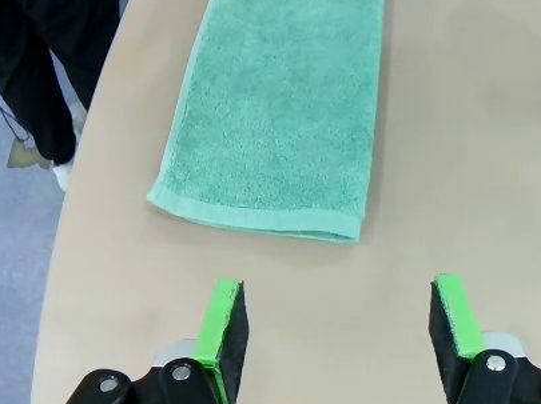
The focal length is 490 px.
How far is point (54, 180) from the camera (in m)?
1.37
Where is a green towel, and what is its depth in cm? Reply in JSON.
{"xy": [273, 140], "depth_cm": 40.6}
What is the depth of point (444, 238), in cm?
37.9
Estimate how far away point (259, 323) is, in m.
0.35
